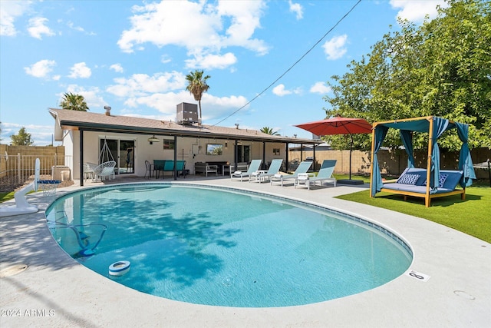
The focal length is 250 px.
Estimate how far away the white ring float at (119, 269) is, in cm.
334.4
